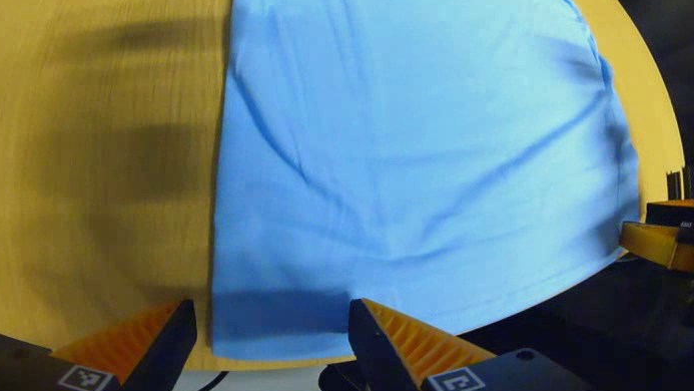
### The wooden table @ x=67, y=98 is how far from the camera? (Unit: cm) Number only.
12.3

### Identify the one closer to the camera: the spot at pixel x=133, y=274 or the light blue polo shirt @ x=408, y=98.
spot at pixel x=133, y=274

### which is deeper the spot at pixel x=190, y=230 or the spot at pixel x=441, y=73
spot at pixel x=441, y=73

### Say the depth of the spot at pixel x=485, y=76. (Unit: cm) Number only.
19.9

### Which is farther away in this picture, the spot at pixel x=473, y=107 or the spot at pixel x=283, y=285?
spot at pixel x=473, y=107

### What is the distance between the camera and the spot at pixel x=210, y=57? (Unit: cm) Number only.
15.1

